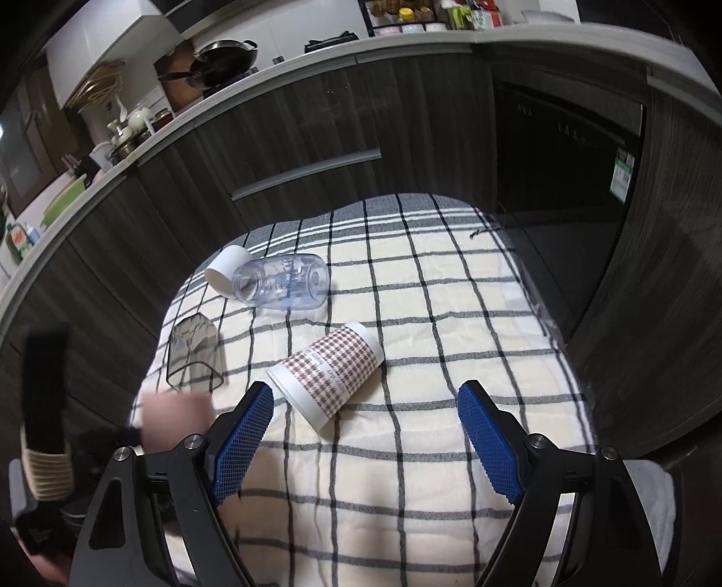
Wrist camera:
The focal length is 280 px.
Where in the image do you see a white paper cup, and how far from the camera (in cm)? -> 225,269, 36.5 centimeters
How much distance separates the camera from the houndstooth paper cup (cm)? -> 22.1 centimeters
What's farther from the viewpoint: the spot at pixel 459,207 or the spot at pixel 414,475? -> the spot at pixel 459,207
